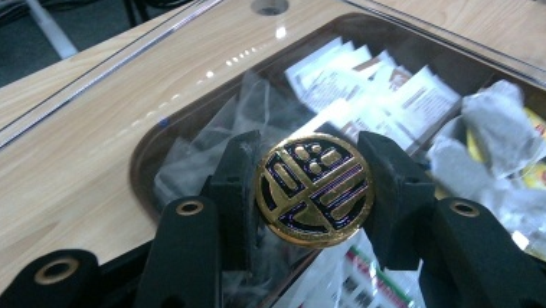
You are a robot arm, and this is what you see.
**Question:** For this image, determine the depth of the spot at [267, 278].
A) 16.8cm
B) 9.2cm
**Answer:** A)

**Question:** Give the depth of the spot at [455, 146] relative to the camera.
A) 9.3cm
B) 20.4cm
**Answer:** B)

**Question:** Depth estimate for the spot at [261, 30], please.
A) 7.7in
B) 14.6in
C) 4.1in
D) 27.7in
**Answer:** B)

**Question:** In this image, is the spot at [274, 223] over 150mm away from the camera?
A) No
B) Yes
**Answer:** A)

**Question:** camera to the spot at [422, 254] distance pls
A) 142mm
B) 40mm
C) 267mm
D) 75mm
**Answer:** D)

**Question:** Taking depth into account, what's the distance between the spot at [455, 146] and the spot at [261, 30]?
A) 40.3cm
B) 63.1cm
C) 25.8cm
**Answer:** C)

